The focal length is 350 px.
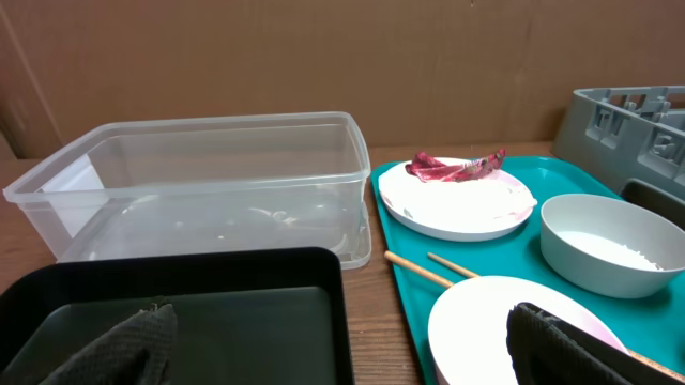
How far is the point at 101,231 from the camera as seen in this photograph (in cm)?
31.1

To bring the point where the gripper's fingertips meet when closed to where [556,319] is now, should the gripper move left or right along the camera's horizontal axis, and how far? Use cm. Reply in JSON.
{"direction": "right", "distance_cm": 5.0}

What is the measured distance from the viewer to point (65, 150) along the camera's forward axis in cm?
36.3

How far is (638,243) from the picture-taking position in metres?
0.344

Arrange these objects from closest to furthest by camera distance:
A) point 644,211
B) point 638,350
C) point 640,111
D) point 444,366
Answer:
point 444,366
point 638,350
point 644,211
point 640,111

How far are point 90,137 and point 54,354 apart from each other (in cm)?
24.0

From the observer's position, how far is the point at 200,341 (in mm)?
278

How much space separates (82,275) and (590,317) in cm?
40.2

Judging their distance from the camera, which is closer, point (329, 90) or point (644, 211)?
point (644, 211)

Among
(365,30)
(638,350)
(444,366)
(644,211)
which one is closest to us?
(444,366)

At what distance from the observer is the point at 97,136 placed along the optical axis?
16.12 inches

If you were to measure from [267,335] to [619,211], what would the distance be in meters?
0.370

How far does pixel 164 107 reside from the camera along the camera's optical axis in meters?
0.587

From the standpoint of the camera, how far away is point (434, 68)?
0.563 m

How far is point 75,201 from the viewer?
0.284 metres

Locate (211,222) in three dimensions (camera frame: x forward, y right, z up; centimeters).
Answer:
(30.7, -11.7, -2.6)

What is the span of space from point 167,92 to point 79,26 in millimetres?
148

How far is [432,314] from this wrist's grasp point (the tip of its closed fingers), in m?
0.162

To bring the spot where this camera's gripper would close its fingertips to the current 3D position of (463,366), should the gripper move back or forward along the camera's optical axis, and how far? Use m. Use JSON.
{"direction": "forward", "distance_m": 0.112}

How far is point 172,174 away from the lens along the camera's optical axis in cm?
47.0

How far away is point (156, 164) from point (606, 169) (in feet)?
2.011

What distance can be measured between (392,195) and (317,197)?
0.132 meters

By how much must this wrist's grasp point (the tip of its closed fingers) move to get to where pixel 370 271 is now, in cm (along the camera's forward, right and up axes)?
(25.1, 2.8, -4.3)

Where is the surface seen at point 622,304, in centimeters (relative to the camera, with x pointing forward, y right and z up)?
(29.9, 24.3, -9.6)

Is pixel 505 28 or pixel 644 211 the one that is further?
pixel 505 28

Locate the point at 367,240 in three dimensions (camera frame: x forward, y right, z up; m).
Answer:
(0.378, 0.026, -0.050)

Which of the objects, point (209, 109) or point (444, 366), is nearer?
point (444, 366)
